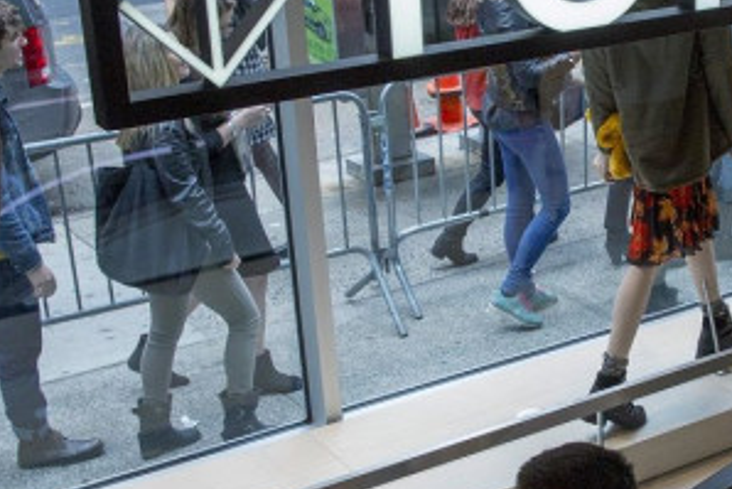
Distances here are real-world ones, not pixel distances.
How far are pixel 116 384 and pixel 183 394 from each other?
0.76ft

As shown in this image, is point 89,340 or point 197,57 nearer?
point 197,57

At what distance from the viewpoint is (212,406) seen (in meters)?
5.17

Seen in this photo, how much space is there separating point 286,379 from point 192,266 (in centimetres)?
60

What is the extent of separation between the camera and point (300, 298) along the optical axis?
16.7ft

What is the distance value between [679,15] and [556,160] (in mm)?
1885

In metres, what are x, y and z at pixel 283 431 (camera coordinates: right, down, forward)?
(-0.29, 0.67, 5.26)

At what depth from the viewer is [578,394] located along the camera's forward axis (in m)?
5.35

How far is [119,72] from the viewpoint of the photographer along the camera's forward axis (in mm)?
2926

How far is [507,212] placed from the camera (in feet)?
18.6

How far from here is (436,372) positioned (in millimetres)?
5546

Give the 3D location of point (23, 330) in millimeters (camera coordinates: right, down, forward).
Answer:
(-1071, 269, 4690)

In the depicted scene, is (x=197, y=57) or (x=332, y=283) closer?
(x=197, y=57)

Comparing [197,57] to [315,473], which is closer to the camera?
[197,57]

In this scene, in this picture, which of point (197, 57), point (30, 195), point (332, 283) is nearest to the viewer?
point (197, 57)

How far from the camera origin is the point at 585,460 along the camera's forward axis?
7.24 feet

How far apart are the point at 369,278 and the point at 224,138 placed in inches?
41.1

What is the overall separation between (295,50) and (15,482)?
1.68m

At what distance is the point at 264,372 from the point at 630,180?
1.55 metres

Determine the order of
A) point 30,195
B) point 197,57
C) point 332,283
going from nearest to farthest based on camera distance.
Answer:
point 197,57 < point 30,195 < point 332,283

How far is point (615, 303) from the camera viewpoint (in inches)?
216

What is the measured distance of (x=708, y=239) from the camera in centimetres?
515

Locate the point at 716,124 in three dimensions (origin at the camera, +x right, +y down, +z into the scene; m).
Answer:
(1.23, -0.42, 4.95)
